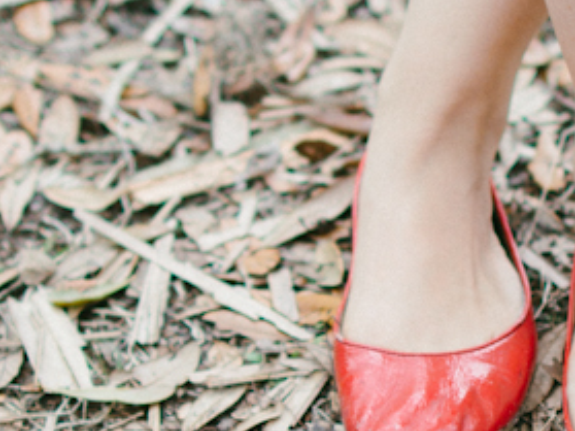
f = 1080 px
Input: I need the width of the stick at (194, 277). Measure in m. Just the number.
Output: 0.009
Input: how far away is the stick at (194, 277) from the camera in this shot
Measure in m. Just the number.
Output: 0.563
